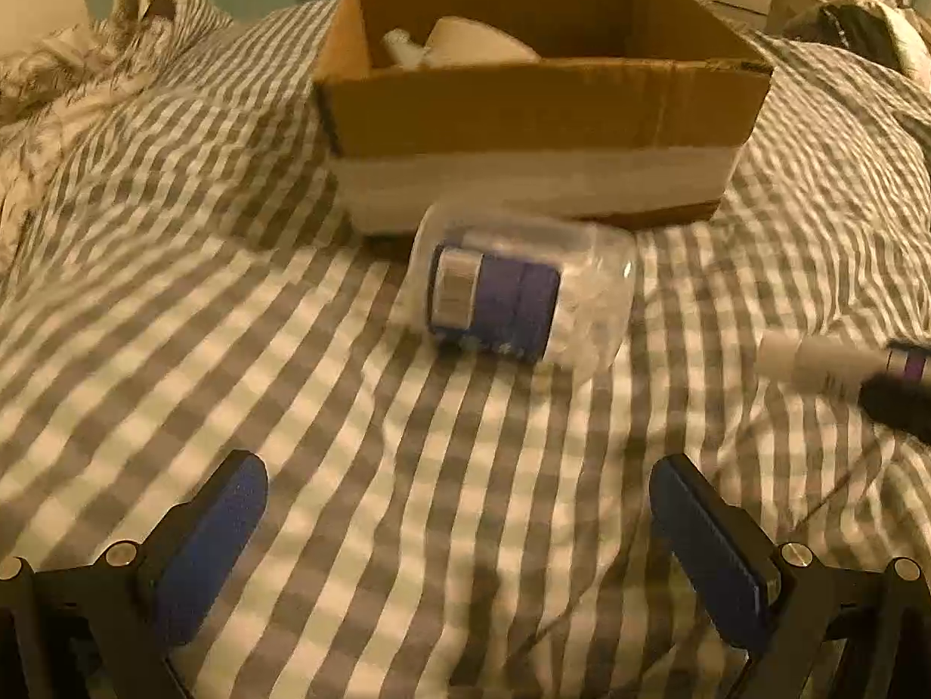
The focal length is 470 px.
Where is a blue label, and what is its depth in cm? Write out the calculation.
Pixel: (494, 302)
Opposite edges: (428, 289), (553, 315)
Apparent size = √((553 − 428)² + (315 − 289)²) = 128 px
Physical size ≈ 4.9 cm
Depth = focal length × physical size / apparent size = 470 × 4.9 / 128 = 18.0 cm
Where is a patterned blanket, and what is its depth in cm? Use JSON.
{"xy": [452, 599], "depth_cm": 13.0}
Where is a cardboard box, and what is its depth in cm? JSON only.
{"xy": [628, 128], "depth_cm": 18.8}
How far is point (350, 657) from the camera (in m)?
0.099
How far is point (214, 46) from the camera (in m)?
0.454
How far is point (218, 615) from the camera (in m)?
0.087
